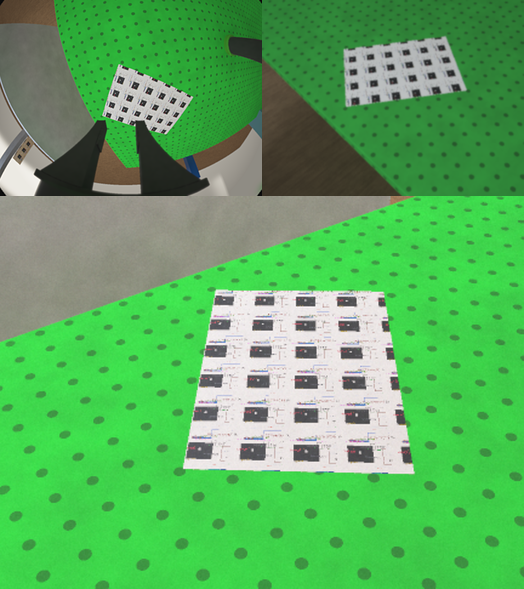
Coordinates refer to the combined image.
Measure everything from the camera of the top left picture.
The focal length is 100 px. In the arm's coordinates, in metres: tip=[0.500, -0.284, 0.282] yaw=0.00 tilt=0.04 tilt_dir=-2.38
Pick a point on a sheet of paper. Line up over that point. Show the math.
Sheet of paper: pixel (144, 101)
Going straight down, the gripper lands at: (129, 71)
Gap right in the picture ≈ 0.050 m
Gap up in the picture ≈ -0.104 m
Picture right, in the arm's axes = (cos(yaw), sin(yaw)) = (cos(0.00), sin(0.00)) = (1.000, 0.000)
Picture up, in the arm's axes = (-sin(yaw), cos(yaw)) = (0.000, 1.000)
Move = gap right × picture right + gap up × picture up = 0.050 × (1.000, 0.000) + (-0.104) × (0.000, 1.000) = (0.050, -0.104) m
Goal = tip + move = (0.500, -0.284) + (0.050, -0.104) = (0.550, -0.388) m
Length of the move = √(0.050² + (-0.104)²) = 0.115 m
Already lined up (within 0.02 m)? 0.115 ≥ 0.02, so no
